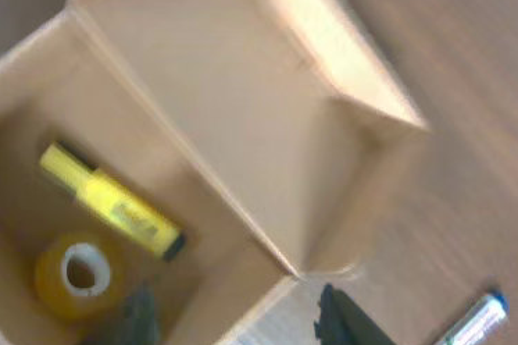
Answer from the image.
If a plan requires the yellowish tape roll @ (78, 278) to be right of the gripper in the camera view, is that requirement met? No
If this photo were rotated 90 degrees counterclockwise, would the yellowish tape roll end up nearer the top or bottom? Bottom
